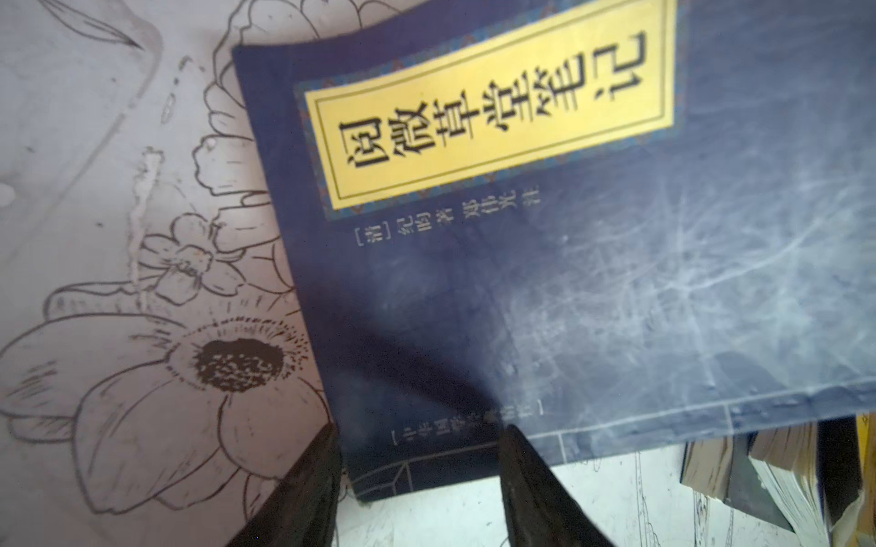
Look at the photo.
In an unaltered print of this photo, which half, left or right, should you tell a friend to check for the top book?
Right.
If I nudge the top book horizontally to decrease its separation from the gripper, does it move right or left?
Left.
